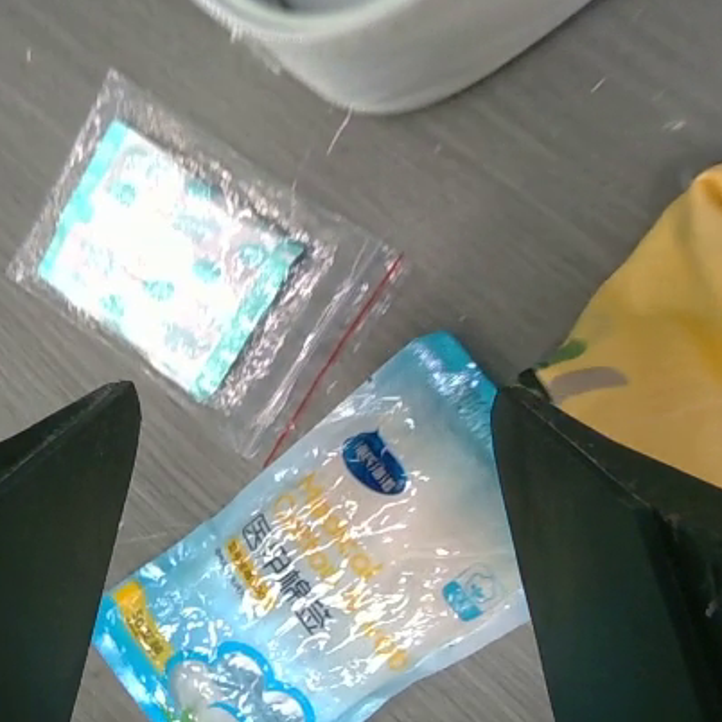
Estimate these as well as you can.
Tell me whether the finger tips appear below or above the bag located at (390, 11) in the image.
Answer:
The finger tips appear below the bag located at (390, 11) in the image.
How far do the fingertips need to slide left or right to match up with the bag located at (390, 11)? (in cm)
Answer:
About 1.7 centimeters right.
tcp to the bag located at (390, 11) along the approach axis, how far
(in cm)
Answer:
Looks like 6.5 centimeters.
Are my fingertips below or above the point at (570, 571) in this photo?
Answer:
The fingertips appear above the point at (570, 571) in the photo.
